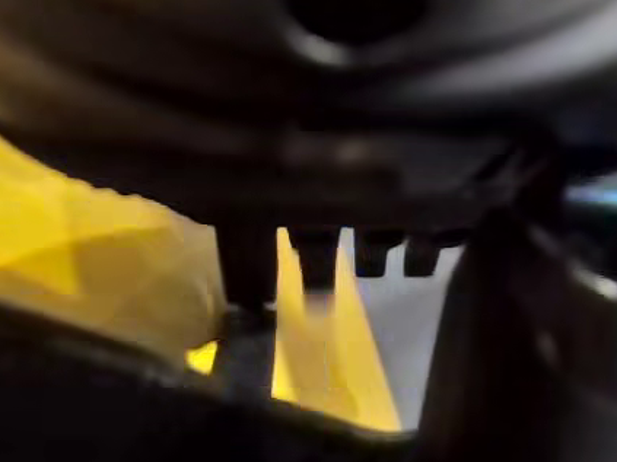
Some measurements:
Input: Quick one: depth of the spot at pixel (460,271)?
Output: 59 millimeters
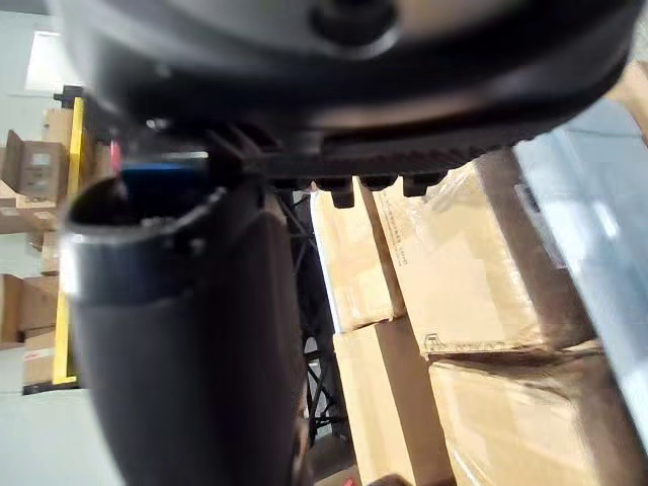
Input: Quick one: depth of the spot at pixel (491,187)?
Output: 206 millimeters
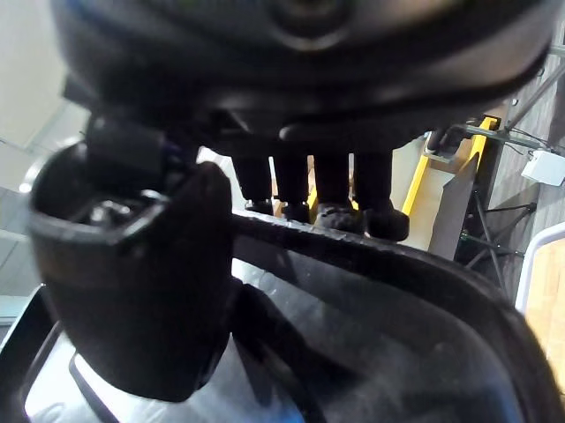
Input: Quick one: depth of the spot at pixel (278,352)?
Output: 69 millimeters
